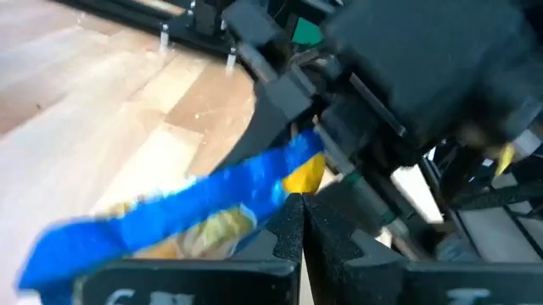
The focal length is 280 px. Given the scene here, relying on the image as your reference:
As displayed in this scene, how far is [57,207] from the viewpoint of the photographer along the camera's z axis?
189mm

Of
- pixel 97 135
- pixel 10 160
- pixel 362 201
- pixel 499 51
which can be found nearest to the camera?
pixel 499 51

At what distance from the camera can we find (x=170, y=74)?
1.210ft

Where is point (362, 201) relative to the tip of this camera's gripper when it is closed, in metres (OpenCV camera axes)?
(0.031, 0.002, 0.017)

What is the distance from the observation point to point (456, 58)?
7.6 centimetres

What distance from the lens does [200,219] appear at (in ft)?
0.364

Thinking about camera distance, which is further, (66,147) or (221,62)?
(221,62)

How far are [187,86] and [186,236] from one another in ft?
0.937

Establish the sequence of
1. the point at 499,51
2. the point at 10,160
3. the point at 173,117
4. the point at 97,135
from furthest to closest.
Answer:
the point at 173,117
the point at 97,135
the point at 10,160
the point at 499,51

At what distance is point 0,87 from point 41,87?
3.0 centimetres

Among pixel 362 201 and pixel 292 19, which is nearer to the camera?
pixel 362 201

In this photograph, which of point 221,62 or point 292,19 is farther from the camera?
point 292,19

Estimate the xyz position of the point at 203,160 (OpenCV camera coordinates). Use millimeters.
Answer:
(-68, 5, 266)

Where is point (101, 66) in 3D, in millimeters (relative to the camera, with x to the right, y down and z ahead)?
(-211, -109, 332)

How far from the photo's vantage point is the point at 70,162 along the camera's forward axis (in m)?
0.220

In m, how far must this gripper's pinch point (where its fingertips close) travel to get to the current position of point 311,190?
0.028

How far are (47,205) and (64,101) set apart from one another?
12.9cm

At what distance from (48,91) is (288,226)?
0.315 meters

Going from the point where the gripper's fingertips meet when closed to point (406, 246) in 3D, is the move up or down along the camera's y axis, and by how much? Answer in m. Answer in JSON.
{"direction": "down", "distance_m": 0.023}

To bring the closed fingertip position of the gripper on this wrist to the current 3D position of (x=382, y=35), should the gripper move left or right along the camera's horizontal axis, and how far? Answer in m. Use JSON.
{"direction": "right", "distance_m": 0.023}

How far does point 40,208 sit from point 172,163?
9.9cm

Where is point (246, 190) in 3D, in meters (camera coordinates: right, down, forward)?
(-0.012, 0.015, 0.119)

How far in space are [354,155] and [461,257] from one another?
0.197 feet

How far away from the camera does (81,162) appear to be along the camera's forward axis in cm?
22.3

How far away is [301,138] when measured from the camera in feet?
0.434

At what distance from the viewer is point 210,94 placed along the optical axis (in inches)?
14.16

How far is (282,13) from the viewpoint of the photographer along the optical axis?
0.845 meters
